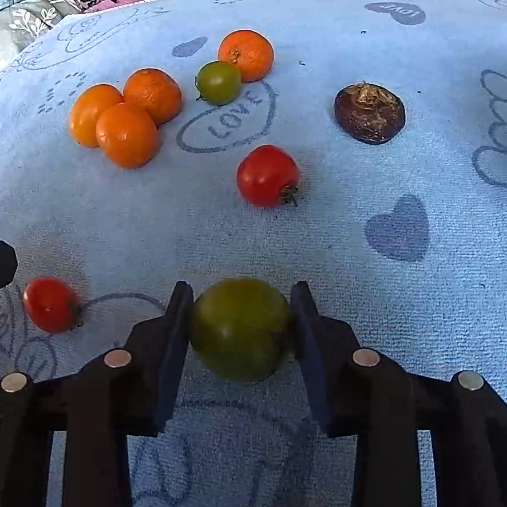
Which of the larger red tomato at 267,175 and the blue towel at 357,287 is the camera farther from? the larger red tomato
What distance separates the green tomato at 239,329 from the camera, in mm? 98 millimeters
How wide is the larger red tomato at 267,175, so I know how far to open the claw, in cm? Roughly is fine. 3 centimeters
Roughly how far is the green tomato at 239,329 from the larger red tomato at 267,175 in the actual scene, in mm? 77 millimeters
